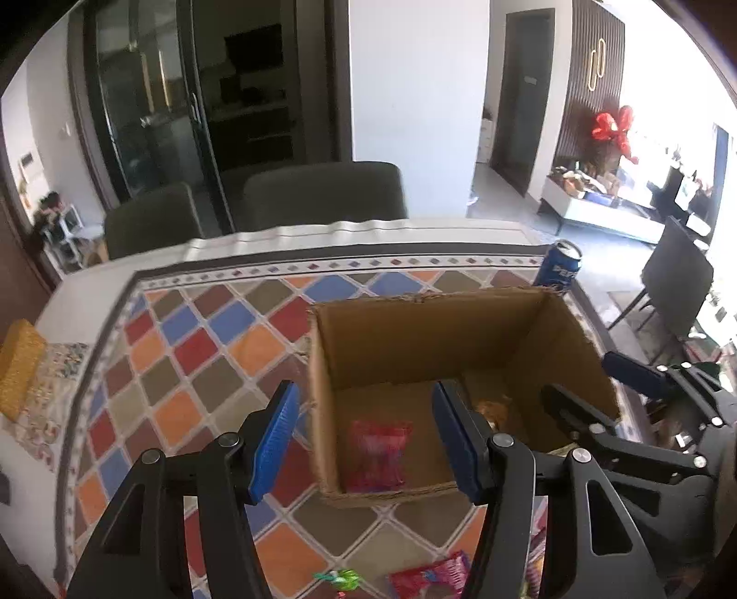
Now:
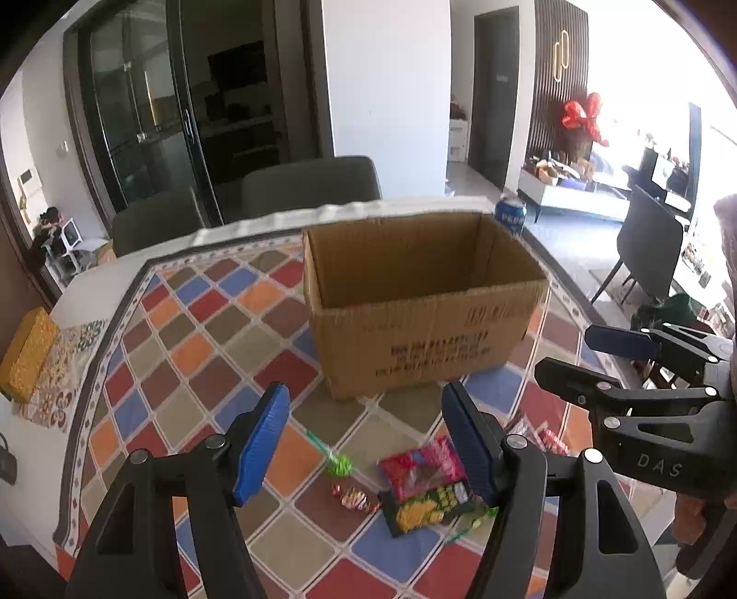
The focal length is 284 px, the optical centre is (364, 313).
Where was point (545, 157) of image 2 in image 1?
[572, 168]
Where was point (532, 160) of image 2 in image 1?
[559, 169]
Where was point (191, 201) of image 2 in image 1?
[188, 201]
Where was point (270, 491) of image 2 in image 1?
[271, 589]
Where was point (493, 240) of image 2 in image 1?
[558, 330]
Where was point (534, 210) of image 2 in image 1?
[556, 222]
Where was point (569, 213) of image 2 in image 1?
[592, 228]
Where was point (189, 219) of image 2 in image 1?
[183, 223]
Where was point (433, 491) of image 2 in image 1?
out of view
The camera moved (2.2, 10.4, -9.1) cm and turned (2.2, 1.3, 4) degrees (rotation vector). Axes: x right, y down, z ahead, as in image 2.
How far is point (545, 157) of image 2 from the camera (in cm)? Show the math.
In image 1: (572, 168)
Lens distortion: too large to triangulate
Depth by eye: about 183.2 cm
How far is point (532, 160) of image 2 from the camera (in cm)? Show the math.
In image 1: (559, 169)
Lens distortion: too large to triangulate
Depth by eye: about 186.4 cm
